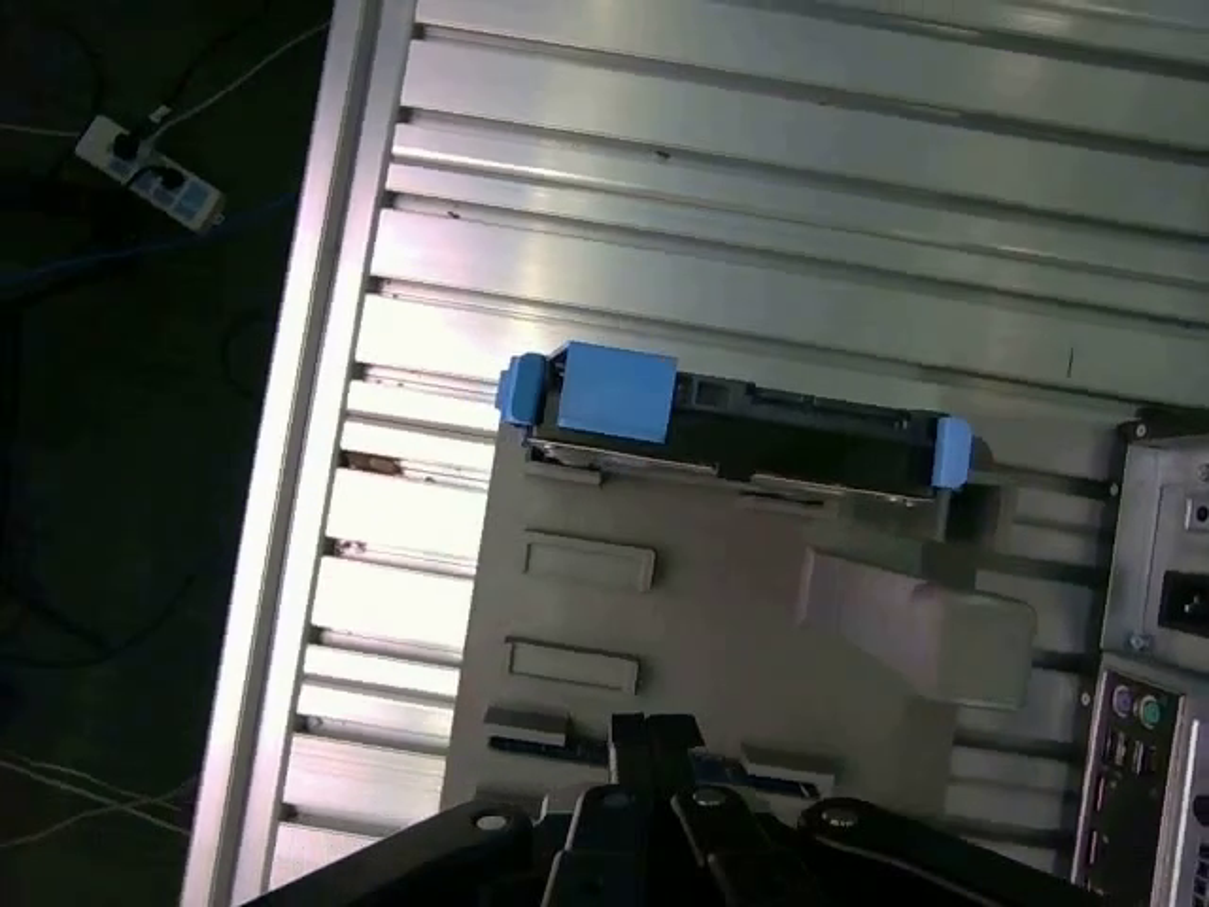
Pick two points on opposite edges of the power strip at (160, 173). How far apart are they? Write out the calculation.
Real size: about 23.9 cm
Edges: (87, 126), (222, 214)
Apparent size = sqrt((222 - 87)^2 + (214 - 126)^2) = 161 px
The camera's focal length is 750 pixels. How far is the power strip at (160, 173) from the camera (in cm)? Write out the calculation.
Distance from the camera = focal length * real size / apparent size = 750 * 23.9 / 161 = 111.3 cm
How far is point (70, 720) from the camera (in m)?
1.127
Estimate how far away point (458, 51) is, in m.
0.341
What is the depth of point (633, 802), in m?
0.112
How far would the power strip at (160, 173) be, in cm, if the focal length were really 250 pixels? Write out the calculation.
Distance from the camera = focal length * real size / apparent size = 250 * 23.9 / 161 = 37.1 cm
